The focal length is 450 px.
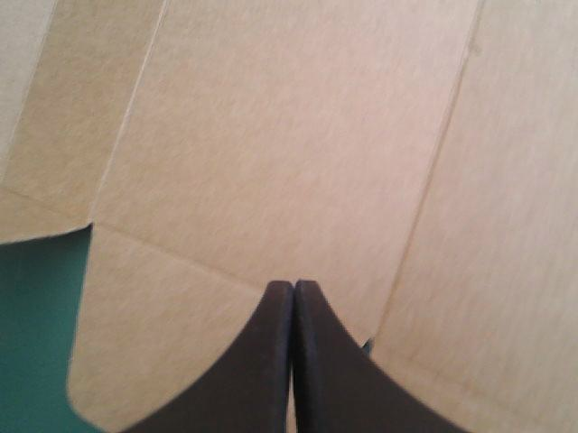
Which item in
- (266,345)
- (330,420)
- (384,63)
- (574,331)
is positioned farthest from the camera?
(384,63)

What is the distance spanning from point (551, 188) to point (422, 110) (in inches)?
2.94

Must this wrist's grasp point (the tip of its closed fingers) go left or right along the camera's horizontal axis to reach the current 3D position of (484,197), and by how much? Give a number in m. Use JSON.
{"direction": "right", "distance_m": 0.098}

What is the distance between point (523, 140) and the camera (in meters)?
0.229

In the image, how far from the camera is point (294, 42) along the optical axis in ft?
0.886

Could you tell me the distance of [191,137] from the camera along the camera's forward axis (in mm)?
274

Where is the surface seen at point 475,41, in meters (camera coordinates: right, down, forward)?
(0.103, -0.085, 0.247)

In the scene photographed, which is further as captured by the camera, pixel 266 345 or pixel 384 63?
pixel 384 63

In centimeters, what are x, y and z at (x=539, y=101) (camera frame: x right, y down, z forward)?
(12.9, -4.8, 23.2)

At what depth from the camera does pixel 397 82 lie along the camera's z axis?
9.92 inches

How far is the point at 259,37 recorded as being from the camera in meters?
0.276

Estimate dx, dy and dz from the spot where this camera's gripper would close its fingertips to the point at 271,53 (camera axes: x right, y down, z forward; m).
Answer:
(-0.011, -0.118, 0.149)

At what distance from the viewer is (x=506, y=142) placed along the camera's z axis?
231mm

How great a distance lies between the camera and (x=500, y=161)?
22.9 centimetres

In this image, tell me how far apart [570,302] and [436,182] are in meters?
0.081

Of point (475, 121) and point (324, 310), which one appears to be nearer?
point (324, 310)

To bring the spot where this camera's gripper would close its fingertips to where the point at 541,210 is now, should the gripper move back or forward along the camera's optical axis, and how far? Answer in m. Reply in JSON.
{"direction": "forward", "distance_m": 0.096}

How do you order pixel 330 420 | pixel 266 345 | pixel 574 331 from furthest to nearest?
pixel 574 331 → pixel 266 345 → pixel 330 420

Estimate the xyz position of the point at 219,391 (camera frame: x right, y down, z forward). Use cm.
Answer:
(-1.1, 3.0, 7.0)

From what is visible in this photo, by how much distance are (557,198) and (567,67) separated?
2.77 inches

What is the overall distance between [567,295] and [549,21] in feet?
0.473

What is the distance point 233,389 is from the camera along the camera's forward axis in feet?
0.230

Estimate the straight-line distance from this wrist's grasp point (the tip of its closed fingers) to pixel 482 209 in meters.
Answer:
0.144

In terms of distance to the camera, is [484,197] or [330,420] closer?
[330,420]

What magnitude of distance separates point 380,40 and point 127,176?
6.84 inches

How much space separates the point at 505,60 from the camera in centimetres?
24.1

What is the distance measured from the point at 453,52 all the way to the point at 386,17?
0.045 metres
